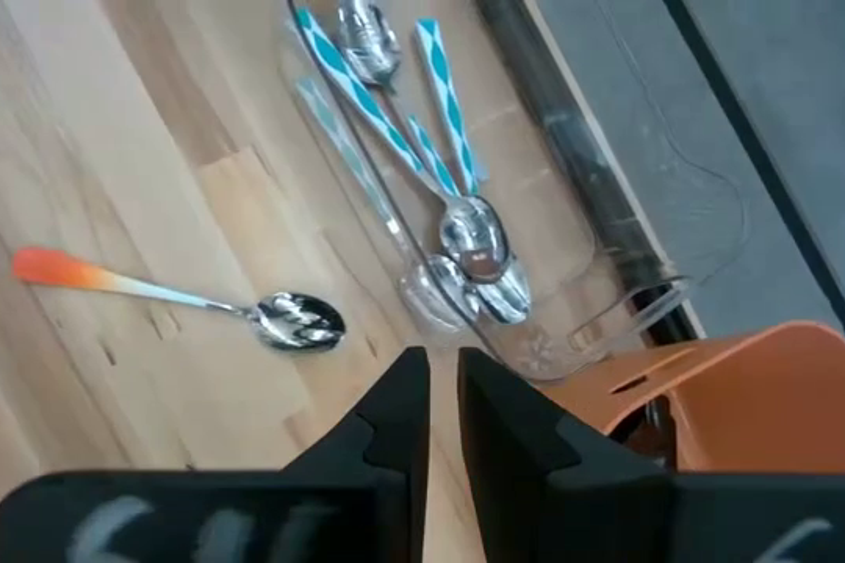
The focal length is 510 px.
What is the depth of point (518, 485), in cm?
6.9
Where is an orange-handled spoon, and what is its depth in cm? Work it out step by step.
Location: (177, 297)
Opposite edges: (13, 271), (343, 331)
Apparent size = √((343 − 13)² + (331 − 271)²) = 335 px
Physical size ≈ 17.0 cm
Distance from the camera = focal length × physical size ÷ apparent size = 510 × 17.0 ÷ 335 = 25.9 cm
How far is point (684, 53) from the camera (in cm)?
150.8
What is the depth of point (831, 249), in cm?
157.0
